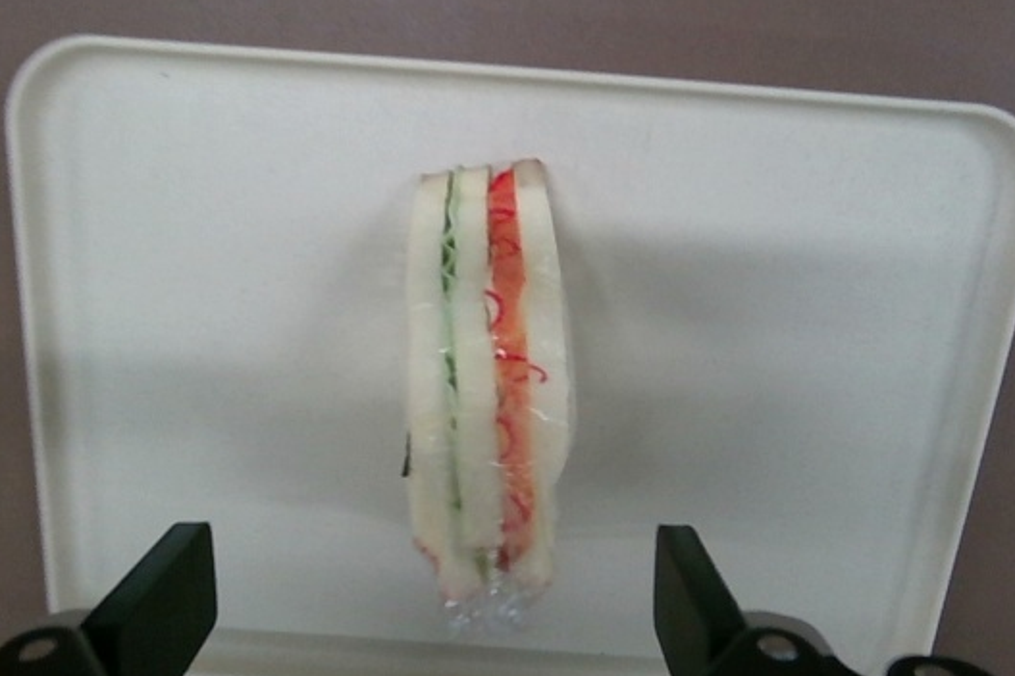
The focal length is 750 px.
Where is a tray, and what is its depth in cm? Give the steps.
Pixel: (166, 307)
Edge pixels: (25, 349), (989, 421)
Apparent size = √((989 - 25)² + (421 - 349)²) = 967 px
True size ≈ 38.7 cm
Depth = focal length · true size / apparent size = 750 · 38.7 / 967 = 30.0 cm
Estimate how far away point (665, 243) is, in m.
0.285
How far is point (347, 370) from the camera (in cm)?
30.0
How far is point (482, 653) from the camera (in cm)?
33.3
